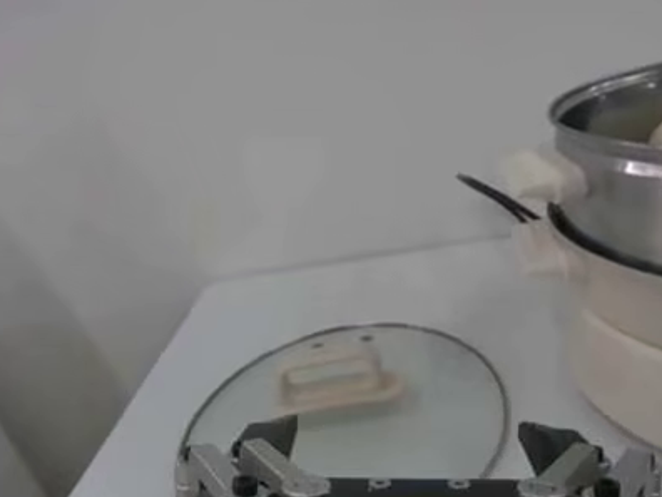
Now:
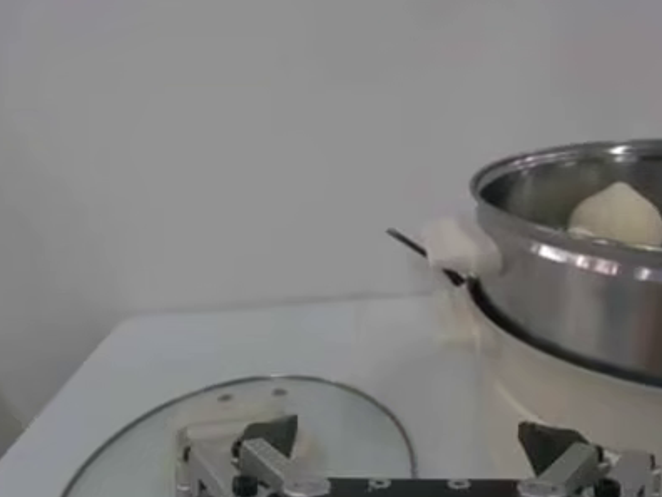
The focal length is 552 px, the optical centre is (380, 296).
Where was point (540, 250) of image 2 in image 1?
[626, 167]
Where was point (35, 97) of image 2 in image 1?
[118, 81]
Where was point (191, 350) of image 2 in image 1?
[279, 307]
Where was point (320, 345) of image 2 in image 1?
[401, 294]
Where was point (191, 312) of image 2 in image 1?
[274, 273]
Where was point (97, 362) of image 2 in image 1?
[196, 324]
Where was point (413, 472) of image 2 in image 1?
[505, 403]
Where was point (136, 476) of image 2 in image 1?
[247, 419]
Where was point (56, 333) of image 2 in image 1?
[154, 303]
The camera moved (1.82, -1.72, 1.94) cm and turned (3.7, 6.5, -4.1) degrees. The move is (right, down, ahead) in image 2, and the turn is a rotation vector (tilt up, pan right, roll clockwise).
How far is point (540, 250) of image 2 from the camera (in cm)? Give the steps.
Match in image 1: (626, 167)
Lens distortion: small
Without the rotation = (626, 167) rotated by (-3.7, -6.5, 4.1) degrees = (559, 223)
Parallax in y = 223 − 250 = -27 px
Pixels from centre = 223 − 296 = -73 px
Depth = (focal length × move down − pixels from centre × move ahead) / parallax = (552 × (-1.72) − (-73) × 1.94) / (-27) = (-949.44 − (-141.62)) / (-27) = -807.82 / (-27) = 29.9 cm
